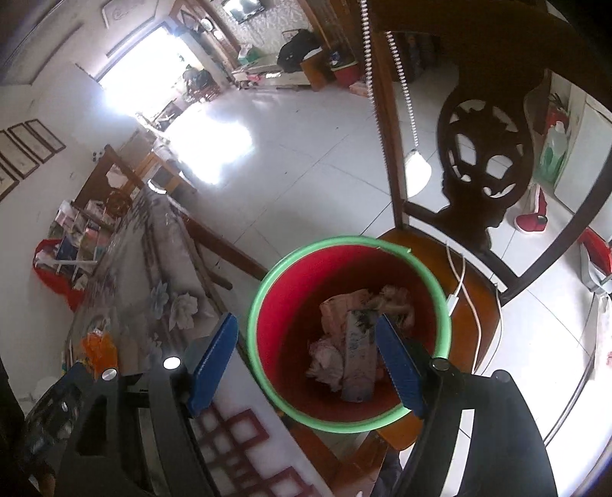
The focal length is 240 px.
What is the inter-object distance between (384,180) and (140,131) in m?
3.420

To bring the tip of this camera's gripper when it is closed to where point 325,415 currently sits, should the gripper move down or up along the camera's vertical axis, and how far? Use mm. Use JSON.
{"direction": "down", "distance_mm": 151}

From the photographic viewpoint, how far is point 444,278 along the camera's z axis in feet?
1.528

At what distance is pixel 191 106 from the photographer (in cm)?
395.7

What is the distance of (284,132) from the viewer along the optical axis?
69.83 inches

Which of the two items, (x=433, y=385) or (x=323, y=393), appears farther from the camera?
(x=323, y=393)

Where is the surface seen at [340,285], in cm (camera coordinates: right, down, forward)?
(5.6, 4.5, 38.2)

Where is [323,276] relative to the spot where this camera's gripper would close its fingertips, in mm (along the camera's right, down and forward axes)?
(24, -8, 231)

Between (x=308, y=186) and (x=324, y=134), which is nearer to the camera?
(x=308, y=186)

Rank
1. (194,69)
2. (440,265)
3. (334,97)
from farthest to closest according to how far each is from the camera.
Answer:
(194,69) > (334,97) > (440,265)

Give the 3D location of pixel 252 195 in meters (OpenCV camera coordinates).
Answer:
(-0.375, -0.431, 1.563)

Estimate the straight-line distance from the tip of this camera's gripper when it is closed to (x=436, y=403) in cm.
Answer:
8.6

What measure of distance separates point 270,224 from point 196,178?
4.379ft

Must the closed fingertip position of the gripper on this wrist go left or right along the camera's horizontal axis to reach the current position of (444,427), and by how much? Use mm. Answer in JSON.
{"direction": "right", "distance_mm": 36}

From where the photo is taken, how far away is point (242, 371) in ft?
0.755

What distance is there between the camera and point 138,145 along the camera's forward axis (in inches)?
92.19

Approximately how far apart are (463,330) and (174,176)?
2.237 meters

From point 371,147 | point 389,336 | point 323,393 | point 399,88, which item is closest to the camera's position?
point 389,336

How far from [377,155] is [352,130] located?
1.159ft

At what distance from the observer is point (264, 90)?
8.437ft

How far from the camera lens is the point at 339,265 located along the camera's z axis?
0.348 meters

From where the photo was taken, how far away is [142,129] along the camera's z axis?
2496 millimetres

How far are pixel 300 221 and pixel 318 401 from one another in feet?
3.482

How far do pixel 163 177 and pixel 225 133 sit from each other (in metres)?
1.017

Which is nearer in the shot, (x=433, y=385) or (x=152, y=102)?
(x=433, y=385)

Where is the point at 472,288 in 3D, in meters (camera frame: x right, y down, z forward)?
(0.367, 0.067, 0.425)

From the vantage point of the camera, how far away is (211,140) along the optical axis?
2.442 meters
